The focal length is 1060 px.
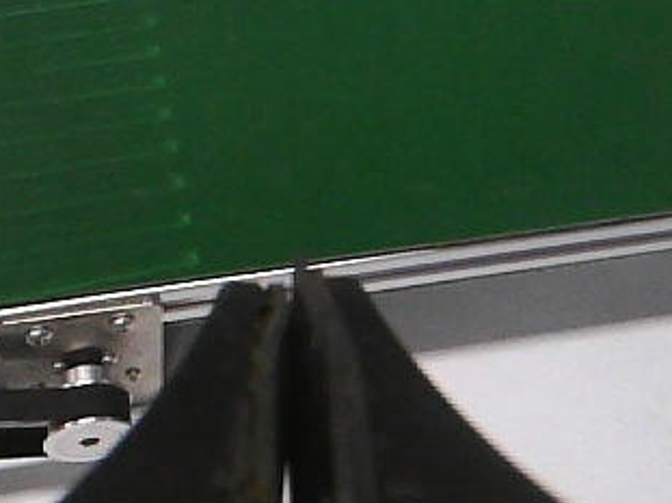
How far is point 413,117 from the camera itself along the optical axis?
1.203 feet

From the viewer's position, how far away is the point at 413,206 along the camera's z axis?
13.67 inches

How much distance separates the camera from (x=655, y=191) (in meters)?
0.359

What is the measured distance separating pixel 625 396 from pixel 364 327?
30.9 cm

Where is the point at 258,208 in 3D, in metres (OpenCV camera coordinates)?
(-0.025, -0.014, 0.341)

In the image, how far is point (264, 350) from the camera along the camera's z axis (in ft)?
0.341

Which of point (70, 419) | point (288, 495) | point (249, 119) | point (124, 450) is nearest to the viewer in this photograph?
point (124, 450)

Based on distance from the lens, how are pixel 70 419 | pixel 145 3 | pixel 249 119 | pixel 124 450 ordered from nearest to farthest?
pixel 124 450, pixel 70 419, pixel 249 119, pixel 145 3

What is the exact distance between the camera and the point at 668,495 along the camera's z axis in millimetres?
381

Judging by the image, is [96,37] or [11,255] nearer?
[11,255]

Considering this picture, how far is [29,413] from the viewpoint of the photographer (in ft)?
1.048

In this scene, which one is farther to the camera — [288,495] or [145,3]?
[145,3]

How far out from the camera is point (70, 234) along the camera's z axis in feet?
1.080

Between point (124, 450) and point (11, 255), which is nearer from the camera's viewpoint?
point (124, 450)

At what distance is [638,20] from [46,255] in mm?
236

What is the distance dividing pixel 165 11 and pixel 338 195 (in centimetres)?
10.2

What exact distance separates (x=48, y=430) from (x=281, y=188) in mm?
103

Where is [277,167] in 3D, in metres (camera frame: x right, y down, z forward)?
(-0.019, -0.028, 0.350)

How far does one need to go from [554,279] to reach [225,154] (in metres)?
0.122

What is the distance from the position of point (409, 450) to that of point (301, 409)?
0.032 m

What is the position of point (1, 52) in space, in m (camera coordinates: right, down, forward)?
(-0.119, -0.070, 0.366)

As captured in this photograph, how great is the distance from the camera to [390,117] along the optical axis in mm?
366

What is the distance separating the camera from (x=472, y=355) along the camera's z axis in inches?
15.88
